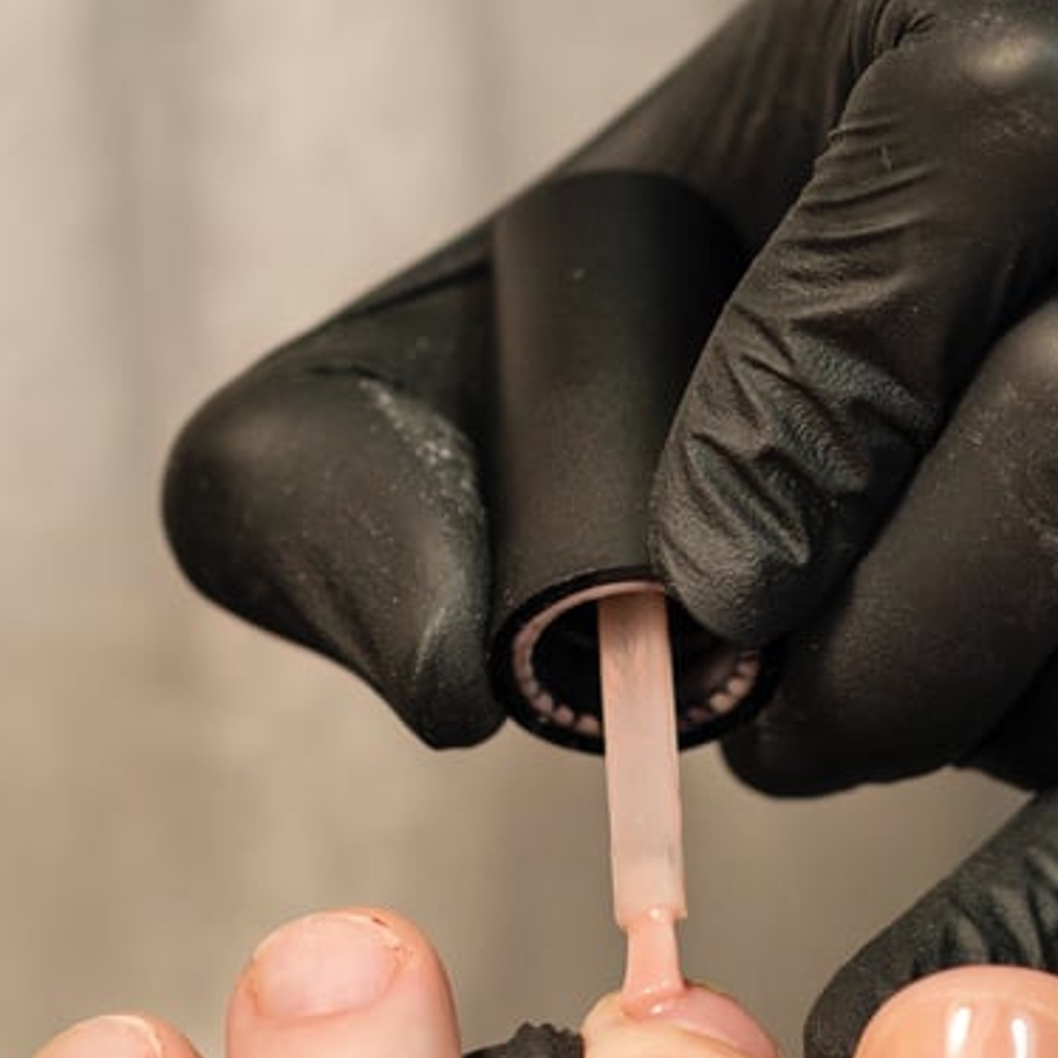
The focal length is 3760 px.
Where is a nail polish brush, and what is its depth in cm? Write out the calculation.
Pixel: (586, 513)
Endpoints: (586, 179), (635, 997)
Size in pixels = √((635 − 586)² + (997 − 179)²) = 819 px
Actual size ≈ 5.4 cm
Depth = focal length × actual size / size in pixels = 3760 × 5.4 / 819 = 24.8 cm
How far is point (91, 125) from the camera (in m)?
0.320
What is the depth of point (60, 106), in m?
0.318
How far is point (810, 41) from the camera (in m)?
0.256
